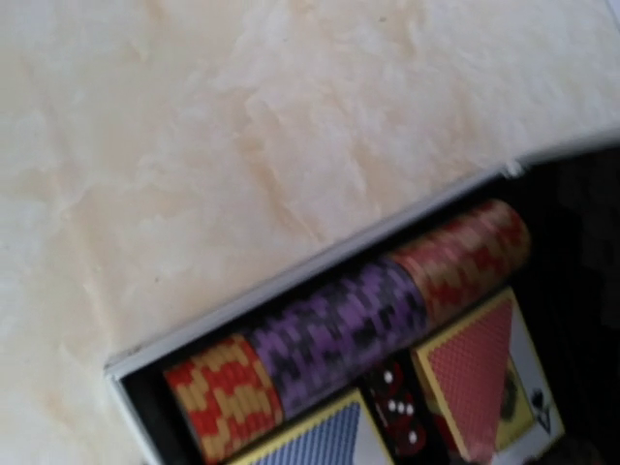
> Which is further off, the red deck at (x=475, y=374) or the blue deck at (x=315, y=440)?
The red deck, by depth.
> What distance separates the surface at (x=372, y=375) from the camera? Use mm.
209 millimetres, roughly.
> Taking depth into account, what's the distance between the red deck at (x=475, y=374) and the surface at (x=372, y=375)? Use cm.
I get 5.3 centimetres.
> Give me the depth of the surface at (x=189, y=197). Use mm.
209 millimetres.
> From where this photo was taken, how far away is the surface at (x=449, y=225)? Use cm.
Approximately 21.8 centimetres.
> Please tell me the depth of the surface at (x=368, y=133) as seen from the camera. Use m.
That's 0.244 metres.
